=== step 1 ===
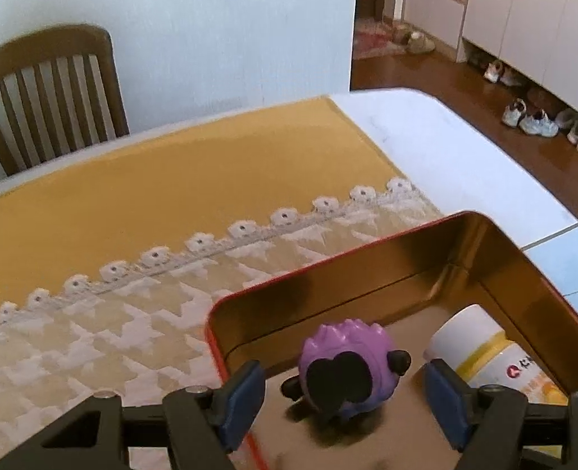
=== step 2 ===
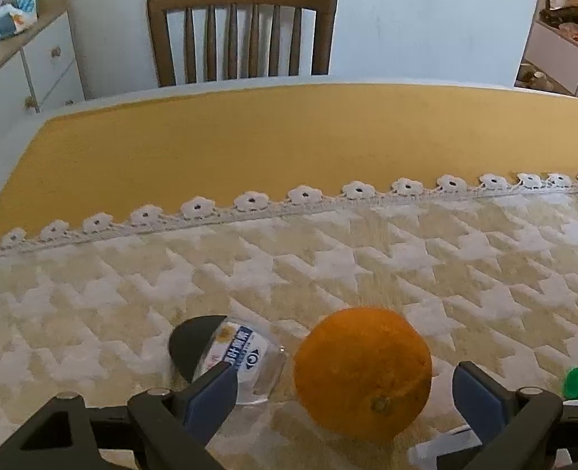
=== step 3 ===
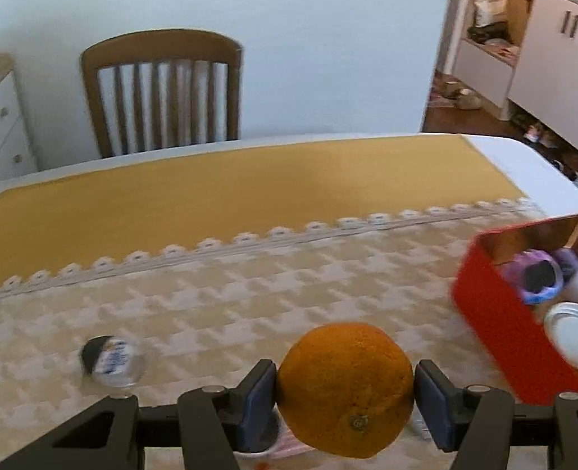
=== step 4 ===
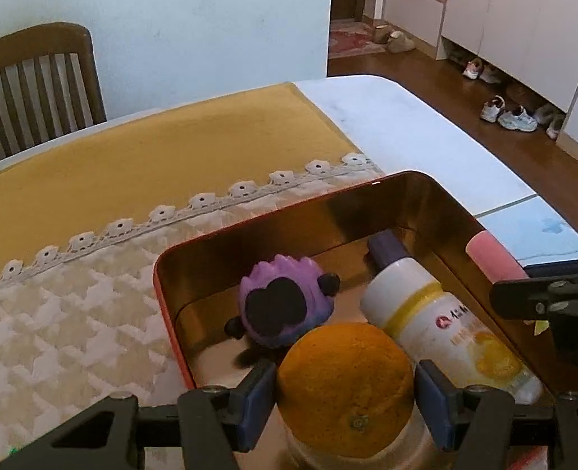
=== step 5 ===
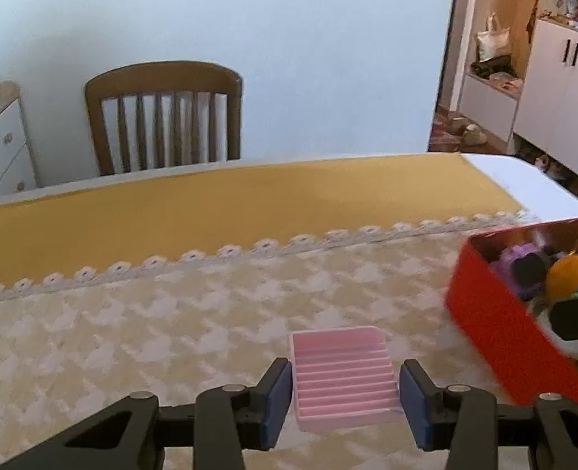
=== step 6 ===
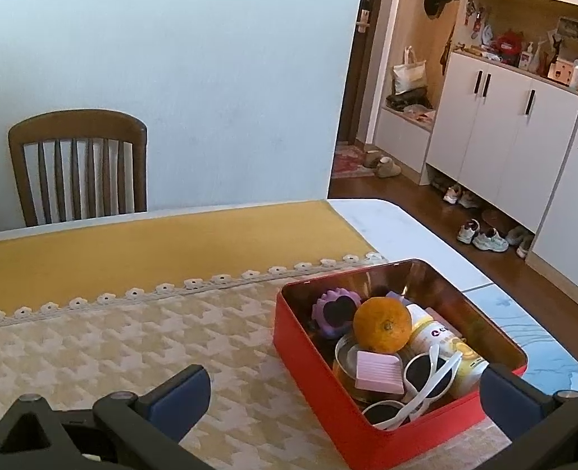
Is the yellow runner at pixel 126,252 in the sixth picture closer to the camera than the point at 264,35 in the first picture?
yes
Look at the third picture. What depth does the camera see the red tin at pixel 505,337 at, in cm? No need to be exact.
29
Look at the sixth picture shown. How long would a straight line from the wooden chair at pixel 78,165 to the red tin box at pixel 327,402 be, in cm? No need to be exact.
108
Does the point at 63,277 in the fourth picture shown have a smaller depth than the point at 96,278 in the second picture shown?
no
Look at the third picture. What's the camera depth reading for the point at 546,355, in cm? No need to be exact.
24
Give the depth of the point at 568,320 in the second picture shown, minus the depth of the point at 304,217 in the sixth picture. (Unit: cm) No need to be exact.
-45
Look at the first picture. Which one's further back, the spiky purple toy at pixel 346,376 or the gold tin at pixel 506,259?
gold tin
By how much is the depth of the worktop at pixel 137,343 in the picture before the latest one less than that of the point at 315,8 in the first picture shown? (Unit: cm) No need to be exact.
76
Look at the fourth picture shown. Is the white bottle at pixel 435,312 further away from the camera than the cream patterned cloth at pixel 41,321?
no
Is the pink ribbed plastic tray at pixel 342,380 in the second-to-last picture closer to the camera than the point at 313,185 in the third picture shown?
yes
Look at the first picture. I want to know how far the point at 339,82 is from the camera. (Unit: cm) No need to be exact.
126
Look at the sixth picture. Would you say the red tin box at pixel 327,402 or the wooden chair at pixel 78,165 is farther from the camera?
wooden chair
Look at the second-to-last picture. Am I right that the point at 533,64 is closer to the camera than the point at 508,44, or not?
yes
